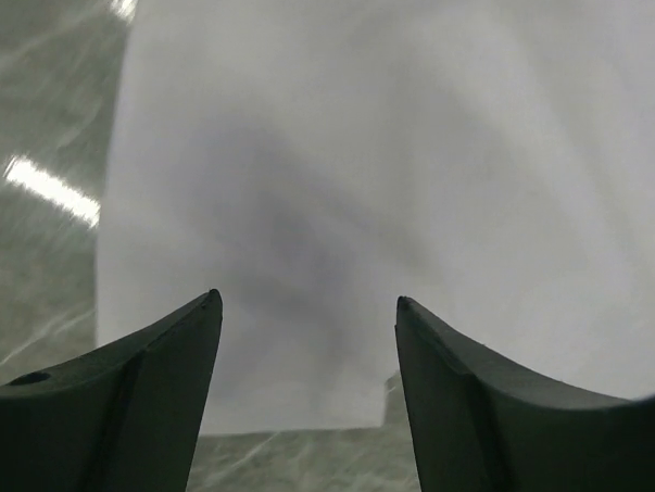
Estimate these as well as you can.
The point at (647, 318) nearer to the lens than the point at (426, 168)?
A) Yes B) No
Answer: B)
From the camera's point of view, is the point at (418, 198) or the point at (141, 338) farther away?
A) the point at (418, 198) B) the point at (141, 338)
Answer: A)
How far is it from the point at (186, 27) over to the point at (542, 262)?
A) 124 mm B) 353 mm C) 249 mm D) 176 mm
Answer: C)
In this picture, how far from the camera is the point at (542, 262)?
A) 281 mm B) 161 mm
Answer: A)
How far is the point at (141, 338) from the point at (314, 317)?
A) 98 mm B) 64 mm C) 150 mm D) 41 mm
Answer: C)
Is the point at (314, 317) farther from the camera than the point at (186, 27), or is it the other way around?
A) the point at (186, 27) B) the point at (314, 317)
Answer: B)
